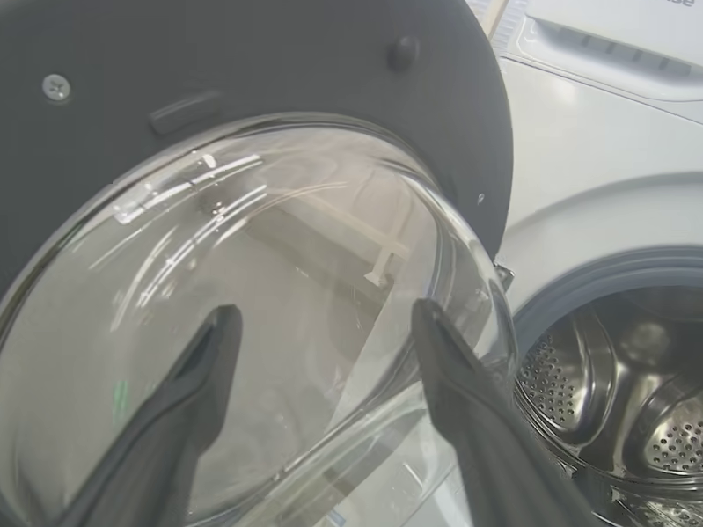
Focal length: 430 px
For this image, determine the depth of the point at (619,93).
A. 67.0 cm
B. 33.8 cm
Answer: B. 33.8 cm
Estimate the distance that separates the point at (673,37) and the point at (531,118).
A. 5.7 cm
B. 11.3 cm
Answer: B. 11.3 cm
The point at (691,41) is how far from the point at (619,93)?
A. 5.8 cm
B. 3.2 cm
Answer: A. 5.8 cm
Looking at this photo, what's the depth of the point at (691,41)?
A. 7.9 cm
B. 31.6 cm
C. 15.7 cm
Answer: B. 31.6 cm
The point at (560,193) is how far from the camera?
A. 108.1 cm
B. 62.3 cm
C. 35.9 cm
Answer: C. 35.9 cm
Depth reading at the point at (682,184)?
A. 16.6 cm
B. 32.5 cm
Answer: B. 32.5 cm
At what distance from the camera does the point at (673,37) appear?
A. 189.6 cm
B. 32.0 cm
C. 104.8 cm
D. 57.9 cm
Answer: B. 32.0 cm
